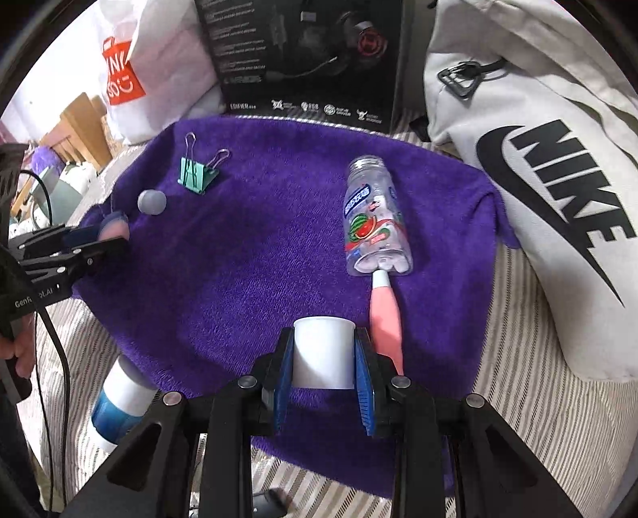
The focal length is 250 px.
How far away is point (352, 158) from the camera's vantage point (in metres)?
0.18

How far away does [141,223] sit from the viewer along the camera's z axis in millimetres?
191

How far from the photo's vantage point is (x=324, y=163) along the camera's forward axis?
189 millimetres

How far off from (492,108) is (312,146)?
0.466 ft

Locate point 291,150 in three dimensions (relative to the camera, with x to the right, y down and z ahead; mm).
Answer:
(-23, -91, 194)

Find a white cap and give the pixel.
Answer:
[323, 348]

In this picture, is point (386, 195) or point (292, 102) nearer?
point (386, 195)

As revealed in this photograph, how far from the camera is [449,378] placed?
3.91 inches

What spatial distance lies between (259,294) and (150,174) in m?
0.19

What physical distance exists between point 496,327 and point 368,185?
0.12 metres

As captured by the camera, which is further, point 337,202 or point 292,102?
point 292,102

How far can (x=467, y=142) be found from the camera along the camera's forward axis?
0.14 meters

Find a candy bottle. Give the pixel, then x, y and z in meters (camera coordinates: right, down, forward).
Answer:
(375, 221), at (0.029, -0.019, 0.125)

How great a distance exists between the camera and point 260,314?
0.467 feet

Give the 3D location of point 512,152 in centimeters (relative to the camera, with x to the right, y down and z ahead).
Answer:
(12.0, -6.9, 10.9)

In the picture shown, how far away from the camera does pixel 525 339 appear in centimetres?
12.0

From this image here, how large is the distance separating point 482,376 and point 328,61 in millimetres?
274

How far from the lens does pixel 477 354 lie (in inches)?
3.62

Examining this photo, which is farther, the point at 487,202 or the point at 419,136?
the point at 419,136
